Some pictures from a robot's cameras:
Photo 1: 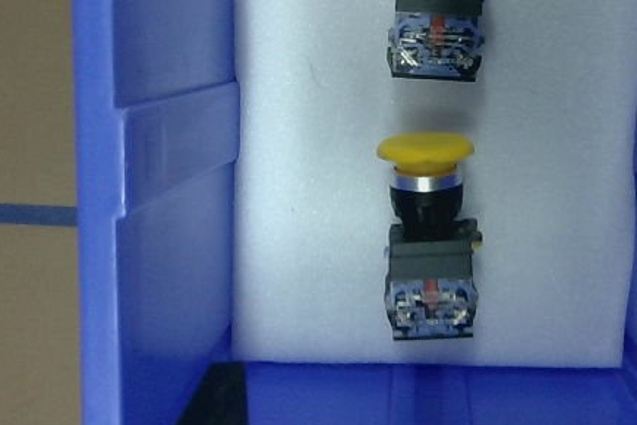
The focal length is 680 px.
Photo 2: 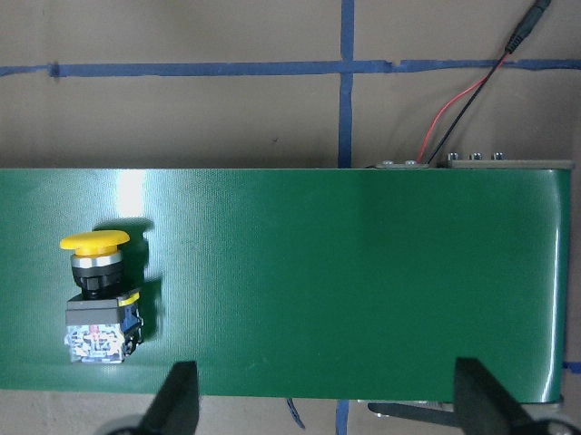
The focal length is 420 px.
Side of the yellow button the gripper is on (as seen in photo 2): right
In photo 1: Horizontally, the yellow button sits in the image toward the right.
